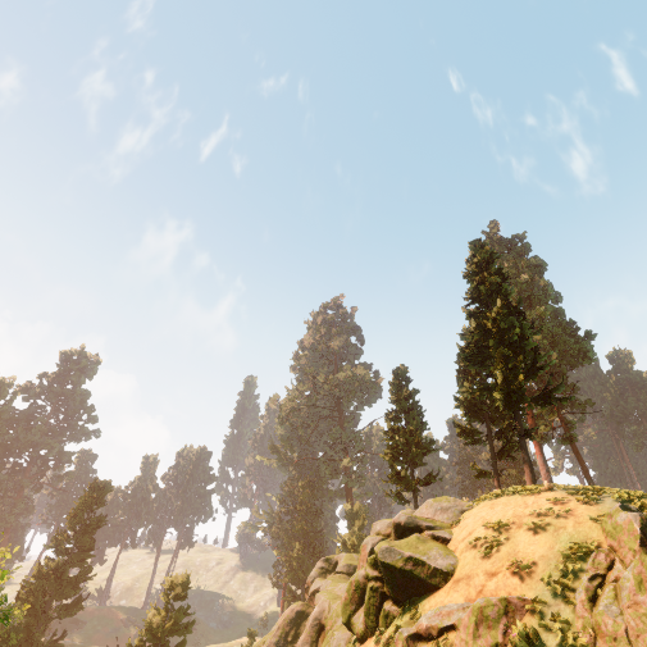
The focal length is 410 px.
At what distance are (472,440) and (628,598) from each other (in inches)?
865

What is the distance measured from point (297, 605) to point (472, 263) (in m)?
27.5

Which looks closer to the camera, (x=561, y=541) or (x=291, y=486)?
(x=561, y=541)

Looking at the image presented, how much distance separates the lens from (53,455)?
83689 mm

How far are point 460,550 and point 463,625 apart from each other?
319 centimetres

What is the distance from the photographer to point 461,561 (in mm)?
14179

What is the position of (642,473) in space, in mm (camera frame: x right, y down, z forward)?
(60156, 28276, 75393)

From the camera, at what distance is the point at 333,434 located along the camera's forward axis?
225 ft

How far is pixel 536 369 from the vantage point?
21.7m

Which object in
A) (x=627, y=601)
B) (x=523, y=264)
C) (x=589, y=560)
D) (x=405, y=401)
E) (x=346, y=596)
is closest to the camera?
(x=627, y=601)

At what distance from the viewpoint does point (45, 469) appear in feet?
269

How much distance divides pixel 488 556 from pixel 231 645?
76805mm

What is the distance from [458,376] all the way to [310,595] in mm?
21444

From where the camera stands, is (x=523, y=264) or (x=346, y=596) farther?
(x=523, y=264)

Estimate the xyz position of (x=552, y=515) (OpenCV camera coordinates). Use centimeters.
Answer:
(771, 644, 1364)

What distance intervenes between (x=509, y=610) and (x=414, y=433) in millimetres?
25908

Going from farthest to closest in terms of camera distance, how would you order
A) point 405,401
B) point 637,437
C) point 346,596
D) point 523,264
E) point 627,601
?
point 637,437, point 523,264, point 405,401, point 346,596, point 627,601

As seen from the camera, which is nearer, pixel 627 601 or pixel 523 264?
pixel 627 601

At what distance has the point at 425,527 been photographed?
17.0 metres

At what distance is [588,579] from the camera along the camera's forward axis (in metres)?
10.7

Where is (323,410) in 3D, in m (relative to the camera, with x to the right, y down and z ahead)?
(0.31, 16.41, 77.89)

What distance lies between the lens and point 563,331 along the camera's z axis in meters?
47.3

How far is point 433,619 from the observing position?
1277cm
